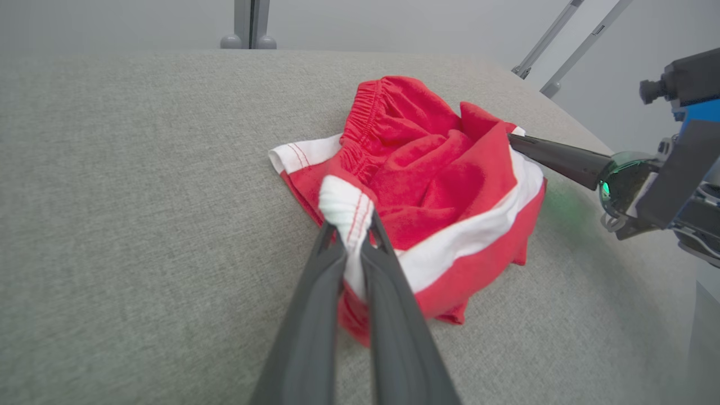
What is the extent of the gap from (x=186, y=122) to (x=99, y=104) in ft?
0.19

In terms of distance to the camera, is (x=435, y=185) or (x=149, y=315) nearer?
(x=149, y=315)

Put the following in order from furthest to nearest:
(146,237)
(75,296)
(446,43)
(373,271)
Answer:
(446,43)
(146,237)
(75,296)
(373,271)

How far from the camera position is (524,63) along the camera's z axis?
1098 mm

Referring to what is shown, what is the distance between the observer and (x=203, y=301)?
0.12 metres

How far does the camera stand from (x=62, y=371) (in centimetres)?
9.3

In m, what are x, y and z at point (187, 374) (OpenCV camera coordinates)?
(-0.068, 0.071, 0.105)

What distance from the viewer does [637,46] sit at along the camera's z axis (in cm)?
92.2

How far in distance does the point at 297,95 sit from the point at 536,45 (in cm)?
120.8

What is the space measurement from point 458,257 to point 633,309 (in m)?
0.23

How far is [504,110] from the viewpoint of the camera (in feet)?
1.19

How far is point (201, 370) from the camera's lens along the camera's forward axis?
0.351ft

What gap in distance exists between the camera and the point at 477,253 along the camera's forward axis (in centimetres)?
11.8

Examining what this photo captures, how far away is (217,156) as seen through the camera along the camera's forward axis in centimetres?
17.3

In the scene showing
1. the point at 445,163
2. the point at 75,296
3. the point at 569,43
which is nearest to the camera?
the point at 75,296

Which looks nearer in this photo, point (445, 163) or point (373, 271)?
point (373, 271)

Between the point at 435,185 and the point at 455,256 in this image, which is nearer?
the point at 455,256

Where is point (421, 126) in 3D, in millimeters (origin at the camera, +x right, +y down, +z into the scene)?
(49, -55, 226)

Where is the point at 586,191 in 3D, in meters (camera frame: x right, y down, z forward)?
(0.250, -0.003, 0.300)

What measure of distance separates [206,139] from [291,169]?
0.06 metres

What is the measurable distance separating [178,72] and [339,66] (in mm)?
158

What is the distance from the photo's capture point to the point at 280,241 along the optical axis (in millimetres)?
150

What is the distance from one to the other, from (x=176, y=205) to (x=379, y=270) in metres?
0.13
